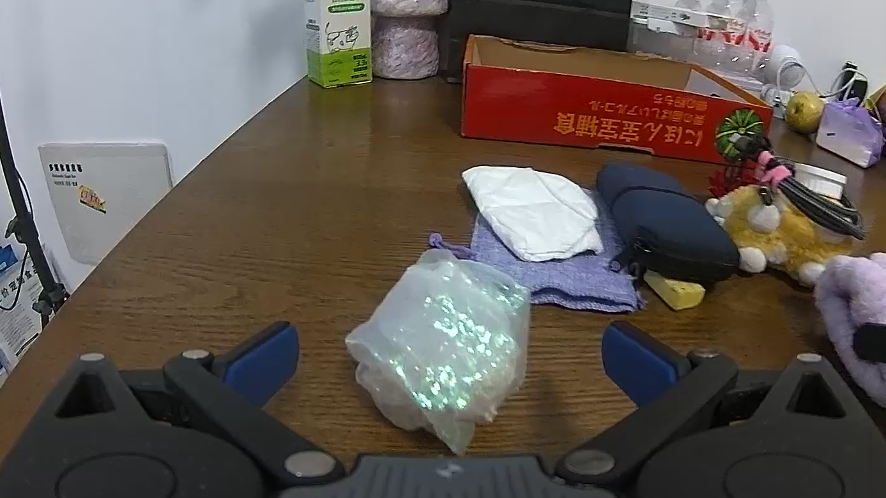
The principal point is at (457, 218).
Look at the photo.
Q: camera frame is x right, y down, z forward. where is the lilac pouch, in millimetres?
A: (56, 36, 246)
